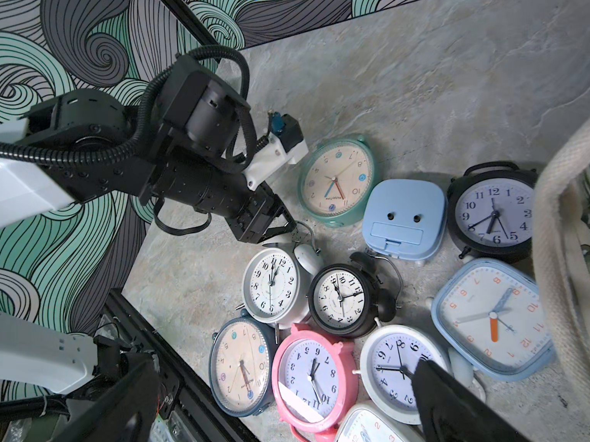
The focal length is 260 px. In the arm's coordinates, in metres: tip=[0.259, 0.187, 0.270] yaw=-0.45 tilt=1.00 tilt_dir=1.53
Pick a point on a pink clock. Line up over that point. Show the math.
Pink clock: pixel (316, 385)
Spot straight below the gripper: (399, 361)
Offset right in the image ≈ -0.099 m
Offset up in the image ≈ -0.027 m
Image right, in the arm's axes = (cos(yaw), sin(yaw)) = (cos(-0.45), sin(-0.45)) = (0.900, -0.435)
Image up, in the arm's axes = (-sin(yaw), cos(yaw)) = (0.435, 0.900)
Move = offset right × image right + offset up × image up = -0.099 × (0.900, -0.435) + (-0.027) × (0.435, 0.900) = (-0.101, 0.019) m
Goal = tip + move = (0.259, 0.187) + (-0.101, 0.019) = (0.158, 0.206) m
Distance to move = √((-0.101)² + 0.019²) = 0.103 m
Lined up before moving (within 0.02 m)? 0.103 ≥ 0.02, so no
